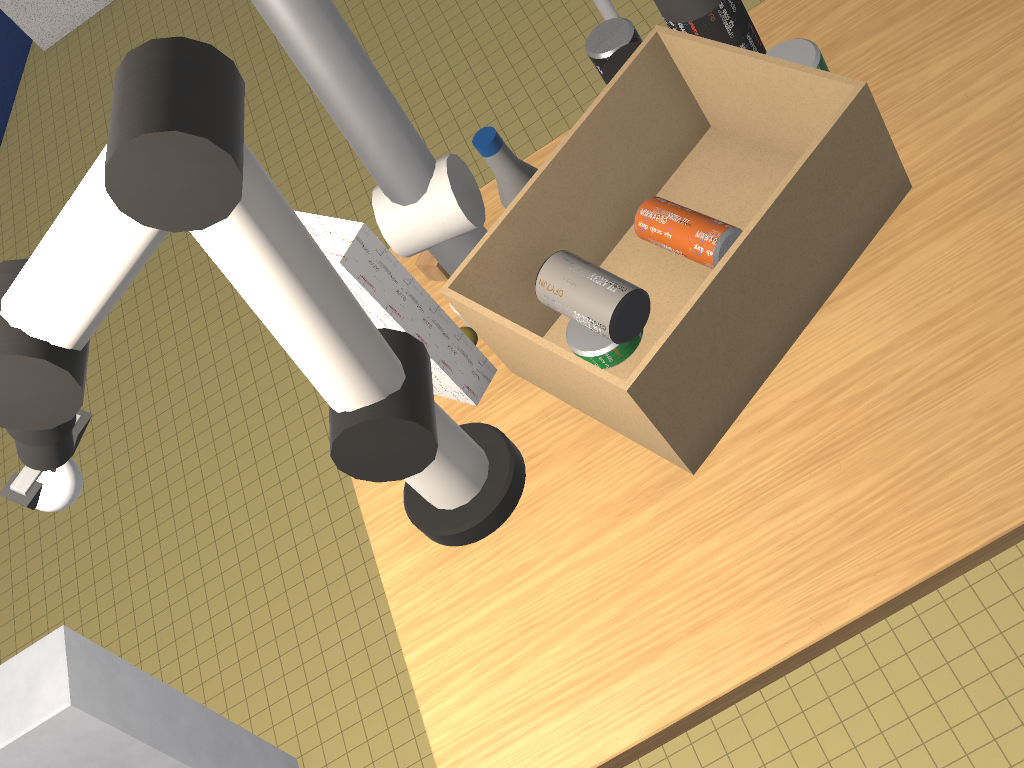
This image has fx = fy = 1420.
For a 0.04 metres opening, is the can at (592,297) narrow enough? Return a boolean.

false

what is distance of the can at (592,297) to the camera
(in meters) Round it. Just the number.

1.5

